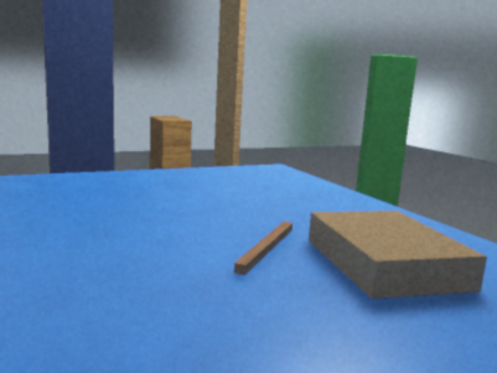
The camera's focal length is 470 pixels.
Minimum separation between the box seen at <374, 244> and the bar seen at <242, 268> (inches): 1
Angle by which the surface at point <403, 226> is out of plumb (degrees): 90
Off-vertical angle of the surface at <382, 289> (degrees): 0
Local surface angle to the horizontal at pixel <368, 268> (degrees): 90
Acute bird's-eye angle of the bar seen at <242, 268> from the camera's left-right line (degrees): 68
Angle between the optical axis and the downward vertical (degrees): 77
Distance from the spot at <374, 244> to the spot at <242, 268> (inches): 5
